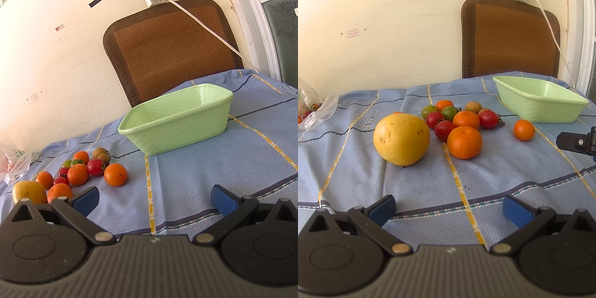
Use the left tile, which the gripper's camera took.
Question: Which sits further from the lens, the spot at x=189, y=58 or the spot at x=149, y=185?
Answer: I think the spot at x=189, y=58.

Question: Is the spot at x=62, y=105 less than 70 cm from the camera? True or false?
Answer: true

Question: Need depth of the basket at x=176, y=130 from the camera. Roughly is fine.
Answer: Maybe 22 cm.

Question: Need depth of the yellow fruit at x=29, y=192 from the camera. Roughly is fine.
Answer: Somewhere near 21 cm.

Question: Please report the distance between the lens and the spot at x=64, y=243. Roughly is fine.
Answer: Maybe 5 cm.

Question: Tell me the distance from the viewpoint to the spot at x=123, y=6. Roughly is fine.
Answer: The spot at x=123, y=6 sits about 37 cm away.

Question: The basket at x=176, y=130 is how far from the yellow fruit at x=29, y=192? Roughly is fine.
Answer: Around 24 cm, point to point.

